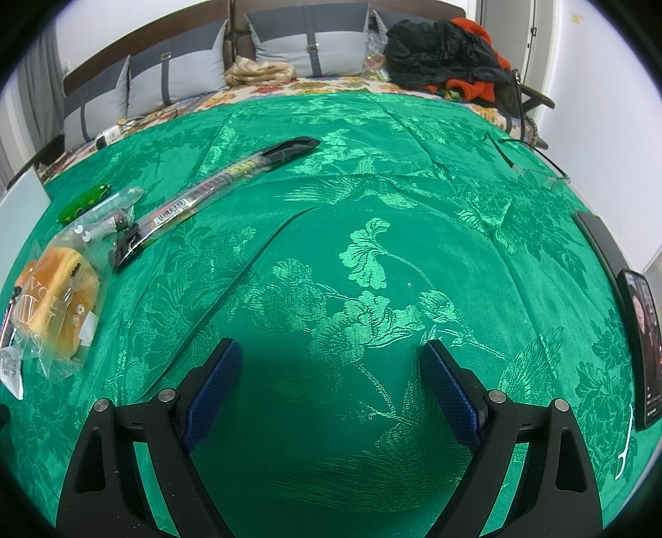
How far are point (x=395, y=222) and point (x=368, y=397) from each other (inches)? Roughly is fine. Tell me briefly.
Estimated: 5 in.

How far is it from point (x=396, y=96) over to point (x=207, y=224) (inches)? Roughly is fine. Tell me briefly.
Approximately 18 in.

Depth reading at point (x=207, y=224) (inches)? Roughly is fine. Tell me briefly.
Around 7 in.

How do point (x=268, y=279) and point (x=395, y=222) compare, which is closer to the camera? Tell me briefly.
Pretty sure it's point (x=268, y=279).

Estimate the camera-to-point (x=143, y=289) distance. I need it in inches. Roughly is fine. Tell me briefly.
It's 5 in away.

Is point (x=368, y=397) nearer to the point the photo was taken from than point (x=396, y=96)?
yep

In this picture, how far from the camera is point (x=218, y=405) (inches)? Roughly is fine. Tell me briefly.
Maybe 3 in.

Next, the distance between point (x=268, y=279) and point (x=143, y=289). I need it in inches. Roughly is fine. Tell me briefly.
It's about 4 in.

